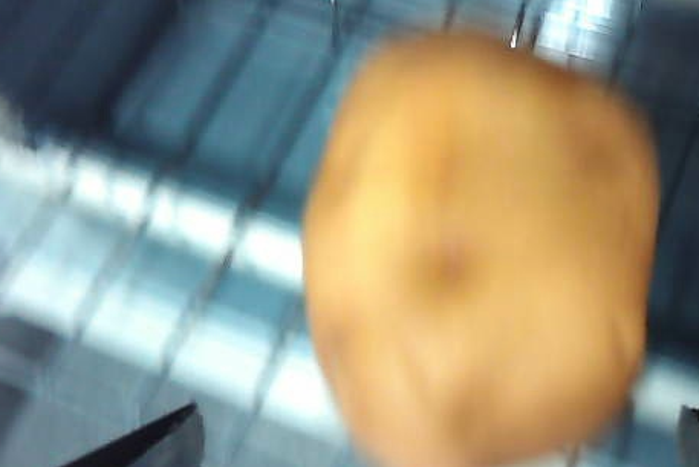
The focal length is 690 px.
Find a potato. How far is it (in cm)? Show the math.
Pixel: (482, 212)
Edge pixels: (305, 259), (652, 259)
Size in the image = 652 - 305 = 347 px
Real size ≈ 5.9 cm
Distance = focal length · real size / size in the image = 690 · 5.9 / 347 = 11.7 cm
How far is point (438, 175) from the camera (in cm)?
11.0
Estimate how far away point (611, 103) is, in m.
0.121
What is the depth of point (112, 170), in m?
0.225
